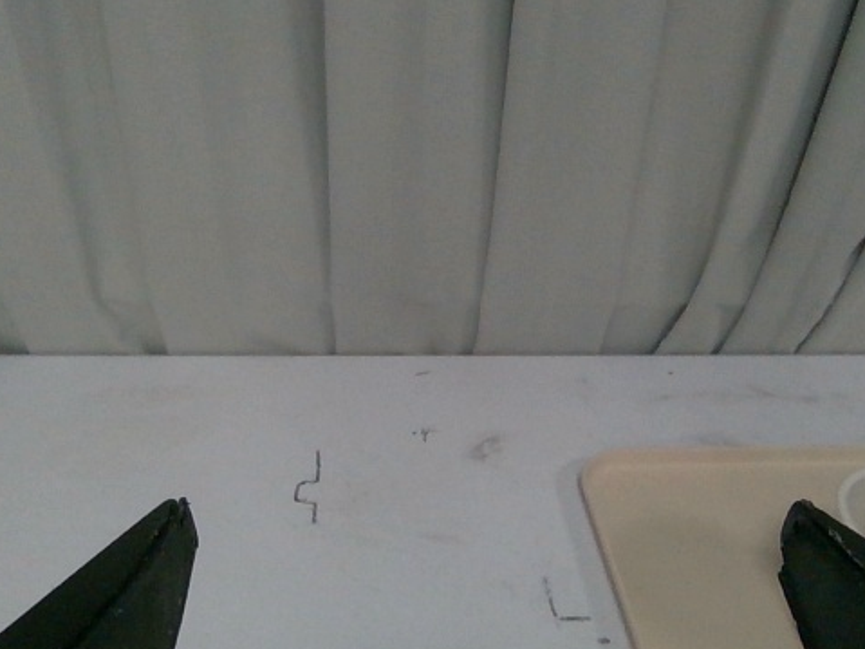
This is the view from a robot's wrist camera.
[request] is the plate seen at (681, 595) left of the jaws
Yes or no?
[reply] no
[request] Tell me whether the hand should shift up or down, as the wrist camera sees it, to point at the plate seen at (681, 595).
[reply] down
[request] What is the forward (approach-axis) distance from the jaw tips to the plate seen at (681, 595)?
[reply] about 206 mm
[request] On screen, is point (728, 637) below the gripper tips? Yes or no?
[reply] yes
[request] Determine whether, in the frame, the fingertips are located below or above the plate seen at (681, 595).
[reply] above
